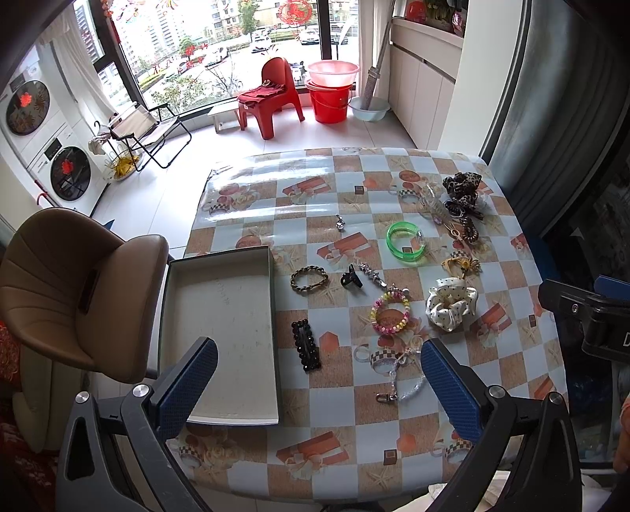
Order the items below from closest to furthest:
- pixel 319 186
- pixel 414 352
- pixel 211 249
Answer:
pixel 414 352
pixel 211 249
pixel 319 186

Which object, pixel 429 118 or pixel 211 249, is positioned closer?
pixel 211 249

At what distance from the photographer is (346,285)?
1.351 ft

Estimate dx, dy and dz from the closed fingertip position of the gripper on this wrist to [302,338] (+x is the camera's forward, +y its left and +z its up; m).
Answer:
(0.239, 0.024, -0.072)

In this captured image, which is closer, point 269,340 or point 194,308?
point 269,340

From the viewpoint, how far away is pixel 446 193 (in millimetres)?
493

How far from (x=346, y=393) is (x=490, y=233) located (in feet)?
1.471

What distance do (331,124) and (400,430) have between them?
1.908 meters

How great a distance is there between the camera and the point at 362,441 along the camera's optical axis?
29.0cm

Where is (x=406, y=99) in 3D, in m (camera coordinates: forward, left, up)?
(1.263, -0.595, 1.140)

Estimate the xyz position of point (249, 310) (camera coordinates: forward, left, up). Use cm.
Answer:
(39.7, 11.7, -7.0)

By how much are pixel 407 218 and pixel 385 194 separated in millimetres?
75

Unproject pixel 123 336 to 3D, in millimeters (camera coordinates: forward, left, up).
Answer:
(507, 550, -190)

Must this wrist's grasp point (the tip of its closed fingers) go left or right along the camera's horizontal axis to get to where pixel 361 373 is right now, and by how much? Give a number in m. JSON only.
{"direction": "right", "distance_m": 0.067}

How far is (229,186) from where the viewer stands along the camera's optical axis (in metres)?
0.545

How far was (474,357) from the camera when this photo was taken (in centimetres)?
33.1

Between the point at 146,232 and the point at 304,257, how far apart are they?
1.397 meters

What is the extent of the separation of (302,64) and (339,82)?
0.588 m

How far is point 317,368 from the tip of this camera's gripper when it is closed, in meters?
0.250

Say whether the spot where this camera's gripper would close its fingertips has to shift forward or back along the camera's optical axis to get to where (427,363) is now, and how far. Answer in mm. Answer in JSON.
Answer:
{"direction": "back", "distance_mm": 28}

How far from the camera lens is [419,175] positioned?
0.522 metres

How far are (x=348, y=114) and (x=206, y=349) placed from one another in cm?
207.7

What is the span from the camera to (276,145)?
60.76 inches

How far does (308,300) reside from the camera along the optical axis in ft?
1.327

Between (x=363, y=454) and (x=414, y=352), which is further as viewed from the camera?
(x=414, y=352)

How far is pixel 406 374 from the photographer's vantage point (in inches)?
13.15

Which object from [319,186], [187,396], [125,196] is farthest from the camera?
[125,196]
